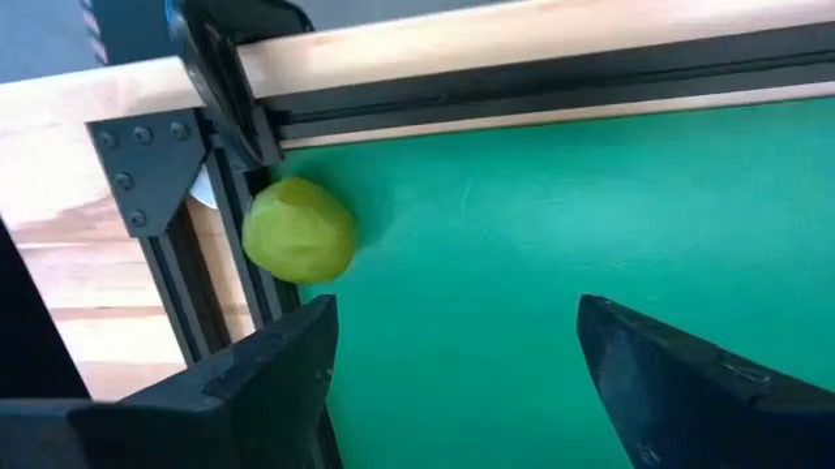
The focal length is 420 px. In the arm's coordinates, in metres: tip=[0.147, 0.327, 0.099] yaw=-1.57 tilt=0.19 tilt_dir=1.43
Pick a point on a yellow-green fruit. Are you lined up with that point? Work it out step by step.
Yellow-green fruit: pixel (302, 231)
Going straight down, the gripper lands at: (483, 211)
Error right in the image ~ -0.074 m
Error up in the image ~ -0.001 m
Image right, in the arm's axes = (cos(yaw), sin(yaw)) = (cos(-1.57), sin(-1.57)) = (0.001, -1.000)
Image up, in the arm's axes = (-sin(yaw), cos(yaw)) = (1.000, 0.001)
Move = error right * image right + error up * image up = -0.074 * (0.001, -1.000) + (-0.001) * (1.000, 0.001) = (-0.001, 0.074) m
Goal = tip + move = (0.147, 0.327) + (-0.001, 0.074) = (0.146, 0.401) m
Distance to move = sqrt((-0.001)**2 + 0.074**2) = 0.074 m
Lined up (within 0.02 m)? 0.074 >= 0.02, so no
